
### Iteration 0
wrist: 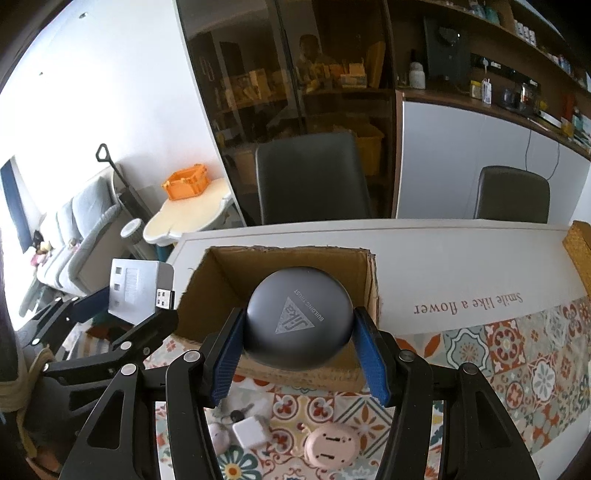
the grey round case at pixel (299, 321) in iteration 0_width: 50 millimeters.

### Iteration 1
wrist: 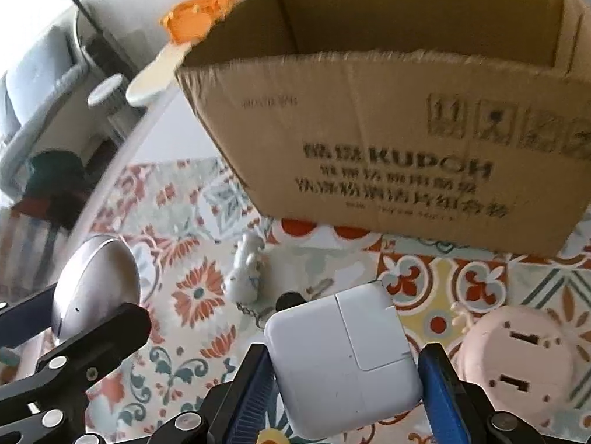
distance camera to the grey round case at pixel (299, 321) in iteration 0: 99 millimeters.
